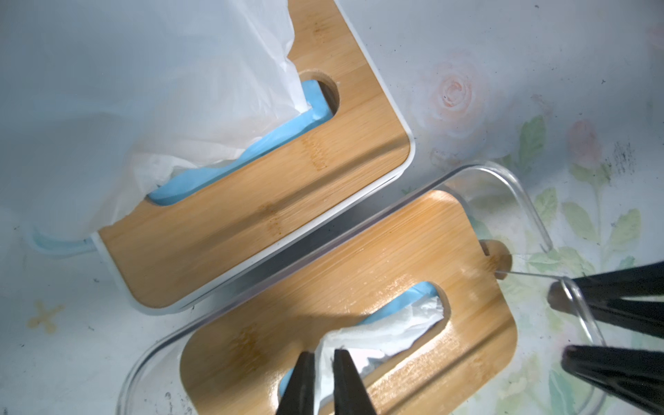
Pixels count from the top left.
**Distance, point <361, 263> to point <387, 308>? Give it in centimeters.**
2.7 centimeters.

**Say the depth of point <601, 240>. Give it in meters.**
0.238 meters.

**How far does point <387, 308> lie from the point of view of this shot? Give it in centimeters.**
12.2 centimeters.

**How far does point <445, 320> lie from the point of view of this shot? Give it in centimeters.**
12.4 centimeters.

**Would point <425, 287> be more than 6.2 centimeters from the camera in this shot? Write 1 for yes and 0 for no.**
1

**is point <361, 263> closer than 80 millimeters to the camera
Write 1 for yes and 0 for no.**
0

